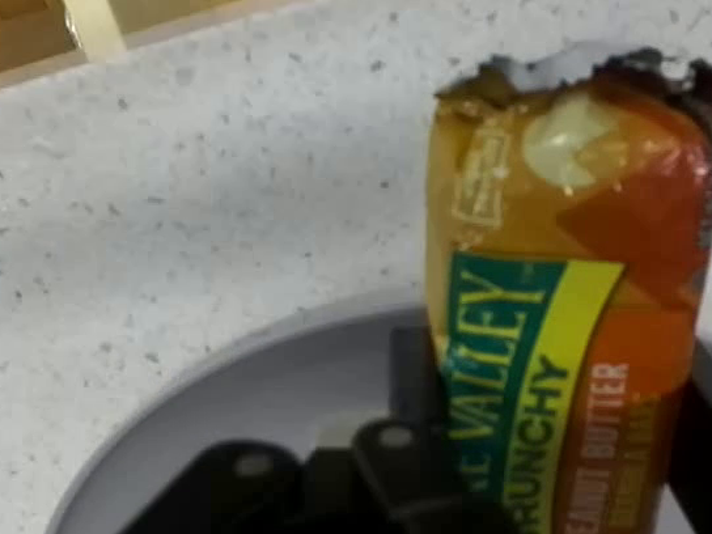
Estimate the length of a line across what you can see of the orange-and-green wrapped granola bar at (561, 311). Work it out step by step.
True span: about 4.0 cm
Opposite edges: (424, 283), (695, 339)
Apparent span = sqrt((695 - 424)^2 + (339 - 283)^2) = 277 px
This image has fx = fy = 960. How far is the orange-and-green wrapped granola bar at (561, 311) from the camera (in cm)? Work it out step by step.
Depth = focal length * true span / apparent span = 960 * 4.0 / 277 = 13.9 cm
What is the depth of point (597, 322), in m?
0.135
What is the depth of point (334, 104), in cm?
21.1
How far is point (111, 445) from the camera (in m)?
0.238
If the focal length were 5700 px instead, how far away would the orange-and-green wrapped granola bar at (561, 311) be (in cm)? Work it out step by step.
Depth = focal length * true span / apparent span = 5700 * 4.0 / 277 = 82.3 cm
